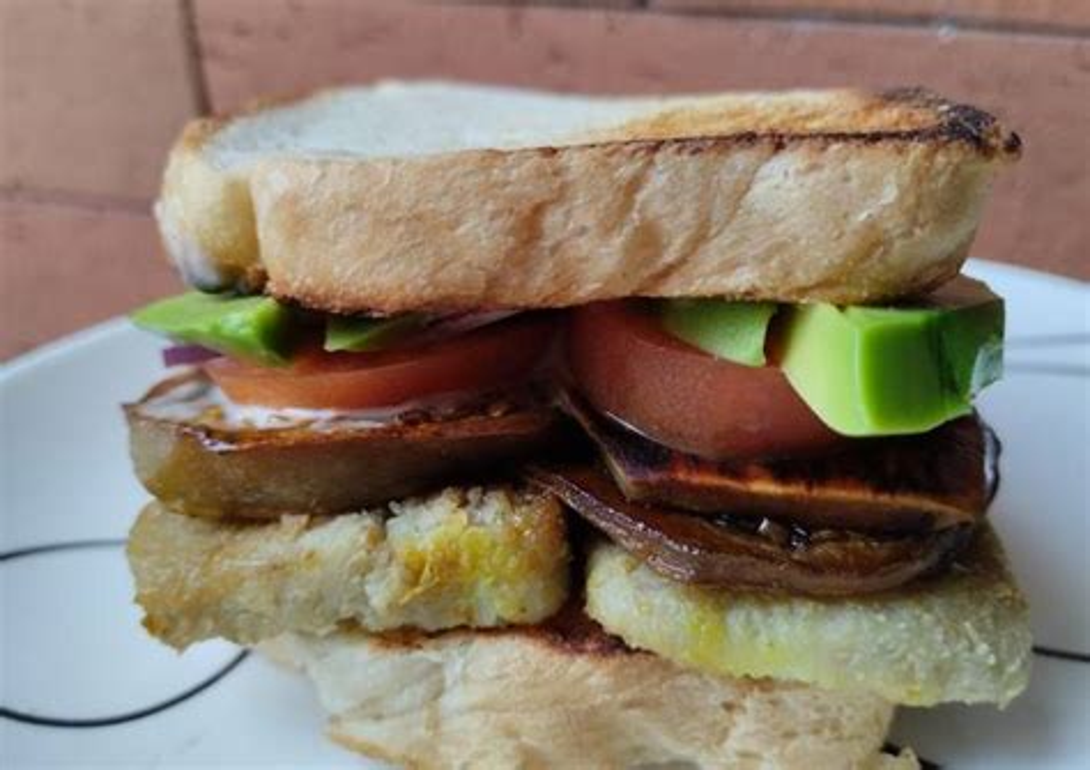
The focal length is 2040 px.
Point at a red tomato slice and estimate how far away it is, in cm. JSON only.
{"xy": [389, 368], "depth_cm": 29.1}
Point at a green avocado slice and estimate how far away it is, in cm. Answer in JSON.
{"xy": [895, 359], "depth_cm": 25.2}
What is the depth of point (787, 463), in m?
0.274
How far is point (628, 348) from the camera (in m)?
0.281
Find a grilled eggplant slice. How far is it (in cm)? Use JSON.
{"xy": [748, 545], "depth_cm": 26.8}
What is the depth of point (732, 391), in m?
0.272
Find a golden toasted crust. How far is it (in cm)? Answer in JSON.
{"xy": [601, 210], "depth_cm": 26.9}
